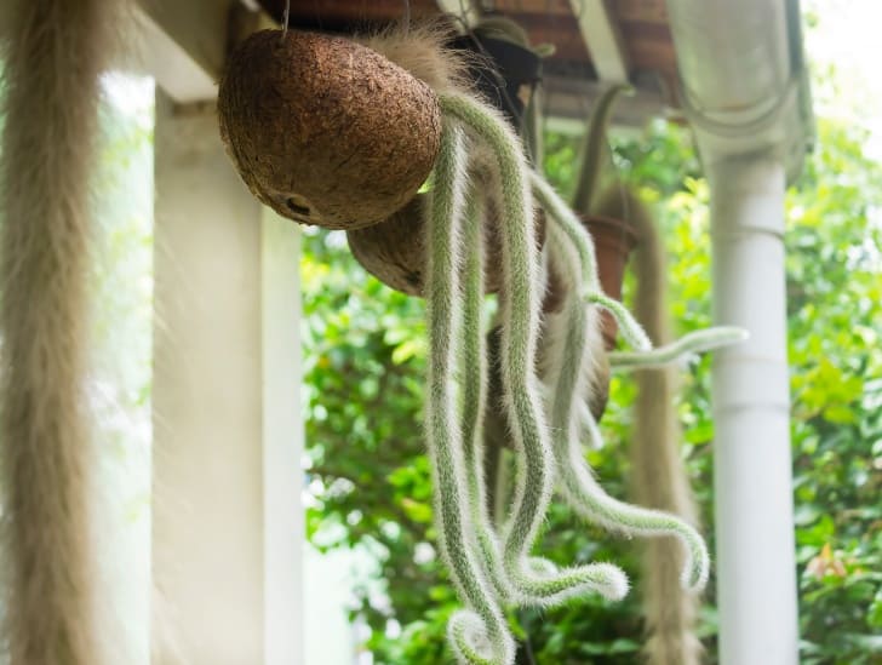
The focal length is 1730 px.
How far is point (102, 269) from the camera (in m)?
1.129
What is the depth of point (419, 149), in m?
1.090
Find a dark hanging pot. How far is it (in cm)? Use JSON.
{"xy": [502, 72], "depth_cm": 135.7}
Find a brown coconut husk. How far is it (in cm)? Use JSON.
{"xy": [327, 127], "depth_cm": 104.6}
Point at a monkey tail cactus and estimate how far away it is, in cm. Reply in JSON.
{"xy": [527, 416], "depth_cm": 113.4}
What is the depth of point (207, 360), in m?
1.538
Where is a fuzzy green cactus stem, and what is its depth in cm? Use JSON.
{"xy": [523, 373], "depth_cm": 114.6}
